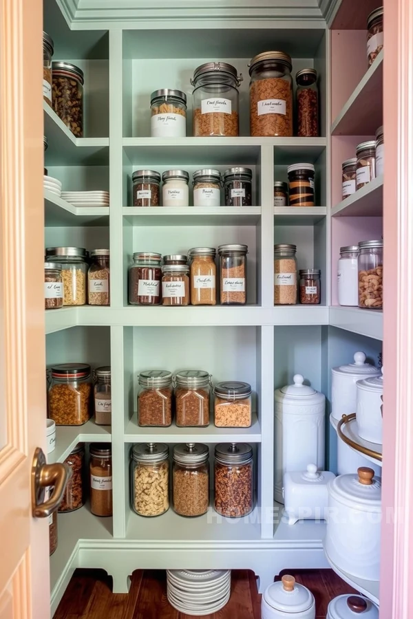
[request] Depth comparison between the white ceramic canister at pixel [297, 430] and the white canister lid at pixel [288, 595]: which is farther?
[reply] white ceramic canister
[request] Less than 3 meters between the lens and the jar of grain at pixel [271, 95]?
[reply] Yes.
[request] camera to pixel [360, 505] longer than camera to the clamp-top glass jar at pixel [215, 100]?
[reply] No.
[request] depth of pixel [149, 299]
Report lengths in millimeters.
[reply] 1559
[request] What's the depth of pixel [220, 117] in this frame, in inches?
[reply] 60.6
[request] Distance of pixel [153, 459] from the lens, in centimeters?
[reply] 159.0
